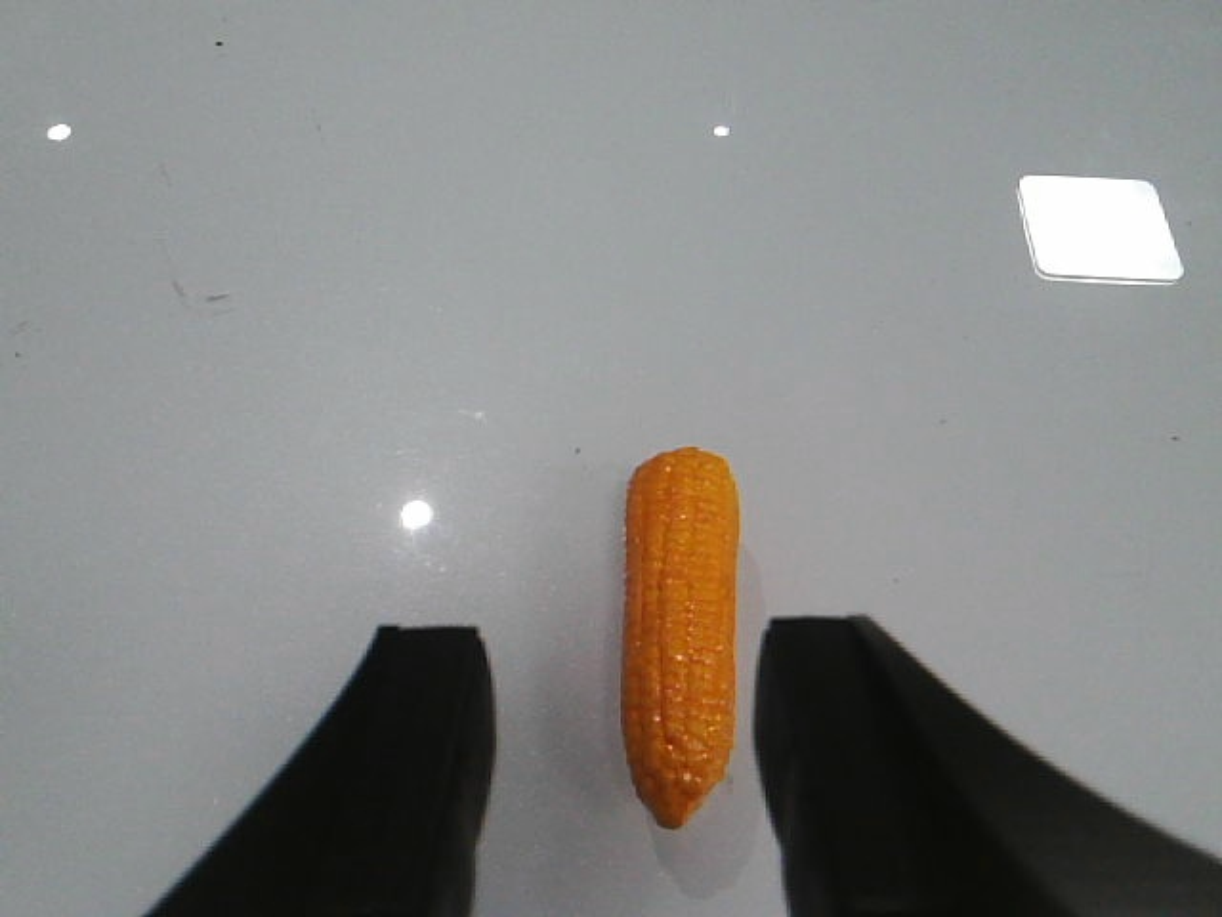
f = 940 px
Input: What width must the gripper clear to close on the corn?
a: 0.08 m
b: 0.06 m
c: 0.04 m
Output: c
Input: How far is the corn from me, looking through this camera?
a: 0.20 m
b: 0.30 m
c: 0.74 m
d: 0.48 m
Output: b
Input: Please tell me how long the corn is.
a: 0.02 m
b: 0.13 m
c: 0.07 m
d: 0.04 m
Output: b
